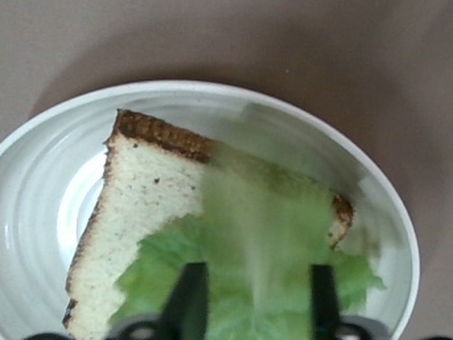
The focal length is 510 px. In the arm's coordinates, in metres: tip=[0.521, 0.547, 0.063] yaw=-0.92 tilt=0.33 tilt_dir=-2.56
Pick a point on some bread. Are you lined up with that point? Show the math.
Bread: at (140, 200)
Going straight down, the gripper lands at: (267, 223)
Error right in the image: about -0.054 m
Error up in the image: about 0.000 m
Image right, in the arm's axes = (cos(yaw), sin(yaw)) = (cos(-0.92), sin(-0.92)) = (0.606, -0.796)
Image up, in the arm's axes = (-sin(yaw), cos(yaw)) = (0.796, 0.606)
Move = error right * image right + error up * image up = -0.054 * (0.606, -0.796) + 0.000 * (0.796, 0.606) = (-0.033, 0.043) m
New position = tip + move = (0.521, 0.547) + (-0.033, 0.043) = (0.488, 0.590) m
Distance to move = sqrt((-0.033)^2 + 0.043^2) = 0.054 m
Lined up (within 0.02 m)? 0.054 >= 0.02, so no
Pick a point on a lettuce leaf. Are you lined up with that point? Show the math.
Lettuce leaf: at (252, 293)
Going straight down, the gripper lands at: (267, 223)
Error right in the image: about -0.005 m
Error up in the image: about -0.013 m
Image right, in the arm's axes = (cos(yaw), sin(yaw)) = (cos(-0.92), sin(-0.92)) = (0.606, -0.796)
Image up, in the arm's axes = (-sin(yaw), cos(yaw)) = (0.796, 0.606)
Move = error right * image right + error up * image up = -0.005 * (0.606, -0.796) + (-0.013) * (0.796, 0.606) = (-0.013, -0.004) m
New position = tip + move = (0.521, 0.547) + (-0.013, -0.004) = (0.508, 0.543) m
Distance to move = sqrt((-0.013)^2 + (-0.004)^2) = 0.014 m
Lined up (within 0.02 m)? 0.014 < 0.02, so yes
